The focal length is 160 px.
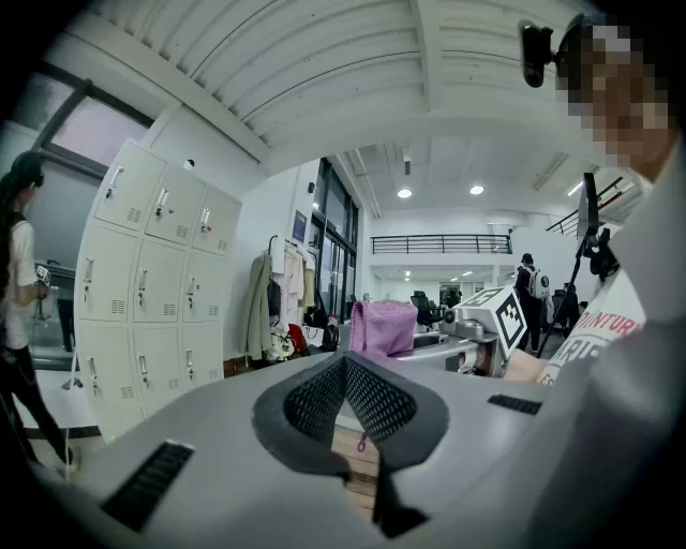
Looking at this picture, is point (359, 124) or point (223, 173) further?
point (223, 173)

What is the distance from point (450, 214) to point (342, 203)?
208.03 inches

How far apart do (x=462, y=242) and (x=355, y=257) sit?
501.3cm

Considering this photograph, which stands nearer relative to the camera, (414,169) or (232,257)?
(232,257)

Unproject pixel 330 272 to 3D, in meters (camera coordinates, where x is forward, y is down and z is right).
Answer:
(4.578, -0.064, -0.379)

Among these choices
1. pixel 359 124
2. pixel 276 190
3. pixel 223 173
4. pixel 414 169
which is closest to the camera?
pixel 359 124

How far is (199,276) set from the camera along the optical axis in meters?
0.840

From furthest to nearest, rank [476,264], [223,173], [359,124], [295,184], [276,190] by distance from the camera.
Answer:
[476,264], [295,184], [276,190], [223,173], [359,124]

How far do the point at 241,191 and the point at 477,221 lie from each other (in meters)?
9.008

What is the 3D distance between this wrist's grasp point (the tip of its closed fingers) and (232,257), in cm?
185.7

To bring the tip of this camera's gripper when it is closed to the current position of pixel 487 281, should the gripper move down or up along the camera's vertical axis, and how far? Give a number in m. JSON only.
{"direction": "down", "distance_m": 0.261}

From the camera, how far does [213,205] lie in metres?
0.892

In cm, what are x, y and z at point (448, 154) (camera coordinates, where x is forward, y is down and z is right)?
(428.5, -419.0, 363.4)

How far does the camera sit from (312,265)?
212.2 centimetres

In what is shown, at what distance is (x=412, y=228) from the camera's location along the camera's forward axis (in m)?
7.119

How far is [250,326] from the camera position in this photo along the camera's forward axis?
1.430 m

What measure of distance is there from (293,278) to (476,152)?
7010mm

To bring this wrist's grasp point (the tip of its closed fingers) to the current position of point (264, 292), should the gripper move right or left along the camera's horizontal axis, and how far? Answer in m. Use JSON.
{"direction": "left", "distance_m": 0.828}

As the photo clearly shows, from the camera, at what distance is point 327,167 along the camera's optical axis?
166.99 inches

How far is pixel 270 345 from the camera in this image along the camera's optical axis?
1.476 metres

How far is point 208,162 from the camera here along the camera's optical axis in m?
1.125

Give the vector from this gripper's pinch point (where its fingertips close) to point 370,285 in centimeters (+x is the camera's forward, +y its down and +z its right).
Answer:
(722.5, 43.3, 119.7)

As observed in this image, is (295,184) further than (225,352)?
Yes

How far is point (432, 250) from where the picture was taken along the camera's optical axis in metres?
6.800

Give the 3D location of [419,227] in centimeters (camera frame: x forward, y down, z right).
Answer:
(701.9, -221.7, 353.4)

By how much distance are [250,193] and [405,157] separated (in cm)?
466.0

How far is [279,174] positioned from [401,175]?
16.610ft
